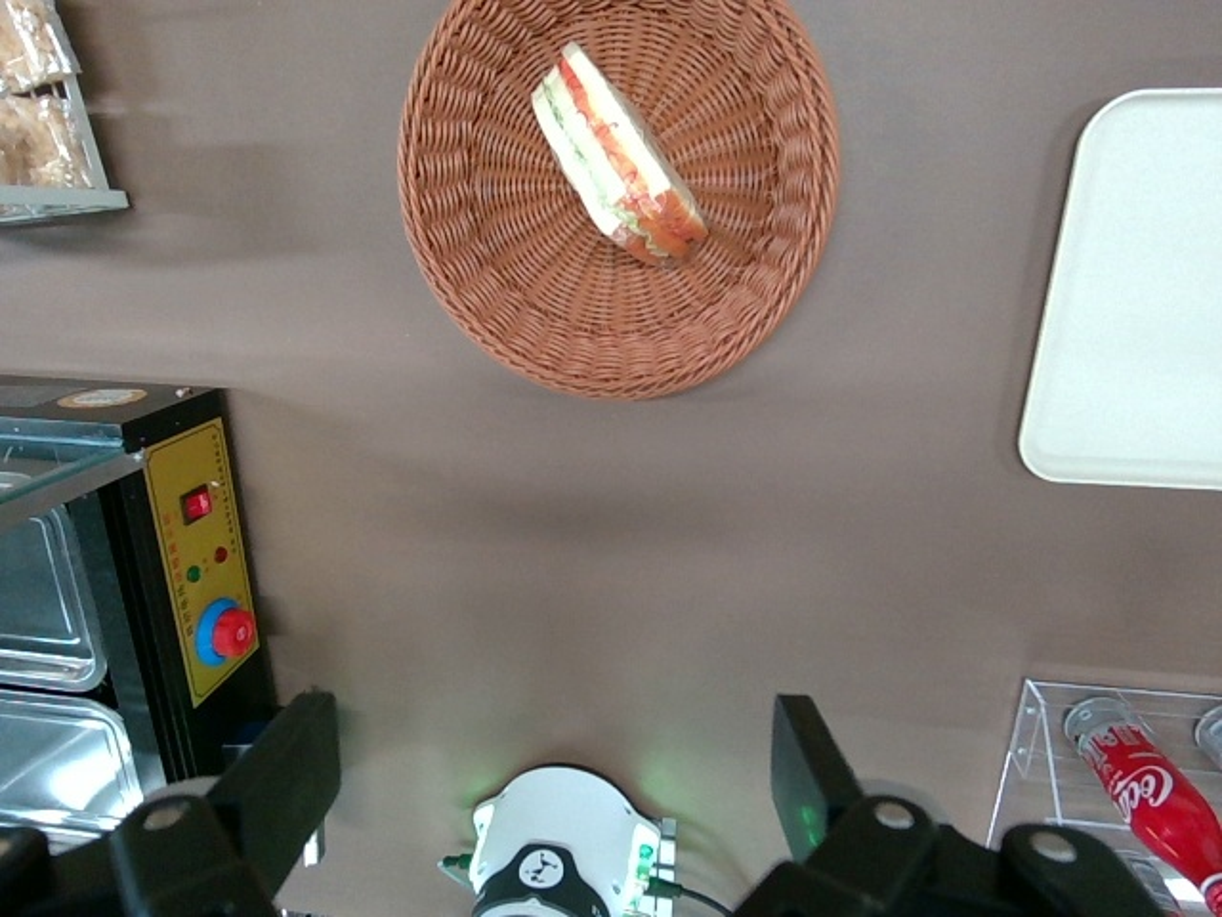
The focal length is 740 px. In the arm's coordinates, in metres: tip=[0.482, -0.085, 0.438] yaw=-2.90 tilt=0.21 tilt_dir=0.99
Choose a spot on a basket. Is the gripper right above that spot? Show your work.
Basket: pixel (571, 325)
Where the gripper would land: (680, 375)
Offset right in the image: about -0.085 m
Offset up in the image: about 0.031 m
Image right, in the arm's axes = (cos(yaw), sin(yaw)) = (cos(-2.90), sin(-2.90)) = (-0.971, -0.239)
Image up, in the arm's axes = (-sin(yaw), cos(yaw)) = (0.239, -0.971)
Move = offset right * image right + offset up * image up = -0.085 * (-0.971, -0.239) + 0.031 * (0.239, -0.971) = (0.090, -0.010) m
Target = tip + move = (0.482, -0.085) + (0.090, -0.010) = (0.572, -0.095) m
Distance to move = sqrt(0.090^2 + (-0.010)^2) = 0.091 m
Lined up (within 0.02 m)? 0.091 >= 0.02, so no
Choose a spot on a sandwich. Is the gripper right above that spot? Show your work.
Sandwich: pixel (615, 155)
Where the gripper would land: (680, 375)
Offset right in the image: about -0.035 m
Offset up in the image: about 0.142 m
Image right, in the arm's axes = (cos(yaw), sin(yaw)) = (cos(-2.90), sin(-2.90)) = (-0.971, -0.239)
Image up, in the arm's axes = (-sin(yaw), cos(yaw)) = (0.239, -0.971)
Move = offset right * image right + offset up * image up = -0.035 * (-0.971, -0.239) + 0.142 * (0.239, -0.971) = (0.068, -0.130) m
Target = tip + move = (0.482, -0.085) + (0.068, -0.130) = (0.550, -0.215) m
Distance to move = sqrt(0.068^2 + (-0.130)^2) = 0.147 m
Lined up (within 0.02 m)? 0.147 >= 0.02, so no
